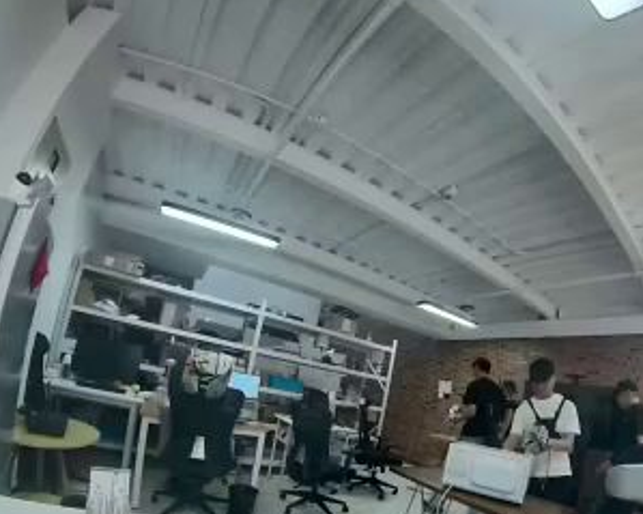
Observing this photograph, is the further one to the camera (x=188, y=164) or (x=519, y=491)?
(x=188, y=164)

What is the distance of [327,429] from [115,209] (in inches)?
132.84

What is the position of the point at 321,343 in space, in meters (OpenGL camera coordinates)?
(-0.005, -1.060, -3.940)

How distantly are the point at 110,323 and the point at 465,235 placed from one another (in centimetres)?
392.7

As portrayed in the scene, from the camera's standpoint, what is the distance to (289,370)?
14.547 ft

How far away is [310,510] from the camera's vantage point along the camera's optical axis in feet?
7.460

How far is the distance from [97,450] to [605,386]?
5.890m

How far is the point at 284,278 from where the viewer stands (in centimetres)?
426.6

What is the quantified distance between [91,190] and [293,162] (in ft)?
6.548

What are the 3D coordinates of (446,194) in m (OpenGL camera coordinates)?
(1.010, 0.545, -2.656)

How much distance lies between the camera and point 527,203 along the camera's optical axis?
249.0 centimetres

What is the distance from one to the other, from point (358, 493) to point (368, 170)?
10.681 feet

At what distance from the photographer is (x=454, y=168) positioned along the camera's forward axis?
94.85 inches

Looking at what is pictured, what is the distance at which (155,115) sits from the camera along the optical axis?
2.172m

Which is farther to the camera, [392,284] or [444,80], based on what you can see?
[392,284]

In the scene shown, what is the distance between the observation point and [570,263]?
9.957ft

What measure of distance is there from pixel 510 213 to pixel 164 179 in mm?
3347

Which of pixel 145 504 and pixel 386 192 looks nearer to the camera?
pixel 145 504

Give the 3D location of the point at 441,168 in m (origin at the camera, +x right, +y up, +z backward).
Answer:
(0.892, 0.696, -2.447)

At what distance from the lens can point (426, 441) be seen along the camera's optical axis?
470.8 centimetres

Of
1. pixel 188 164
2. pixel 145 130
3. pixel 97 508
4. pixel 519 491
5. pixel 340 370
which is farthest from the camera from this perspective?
pixel 340 370

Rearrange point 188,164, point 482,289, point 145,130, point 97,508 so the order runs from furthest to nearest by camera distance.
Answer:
1. point 482,289
2. point 188,164
3. point 145,130
4. point 97,508

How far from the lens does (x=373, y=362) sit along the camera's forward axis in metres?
4.399
